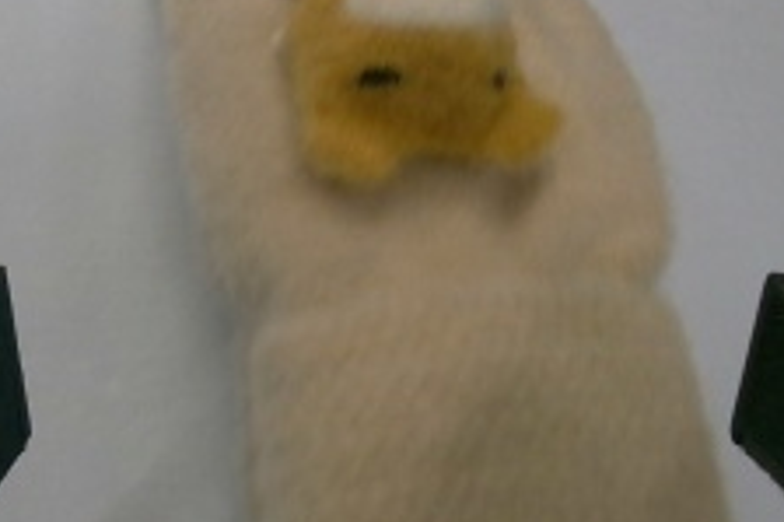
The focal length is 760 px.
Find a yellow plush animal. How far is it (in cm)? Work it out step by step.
Location: (414, 64)
Opposite edges: (284, 59), (498, 3)
Apparent span = sqrt((498 - 284)^2 + (59 - 3)^2) = 221 px
Real span ≈ 3.6 cm
Depth = focal length * real span / apparent span = 760 * 3.6 / 221 = 12.4 cm
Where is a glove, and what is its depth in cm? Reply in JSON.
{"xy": [484, 460], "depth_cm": 10.5}
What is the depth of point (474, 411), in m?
0.106
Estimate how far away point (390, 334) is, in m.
0.112
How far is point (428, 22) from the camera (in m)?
0.118
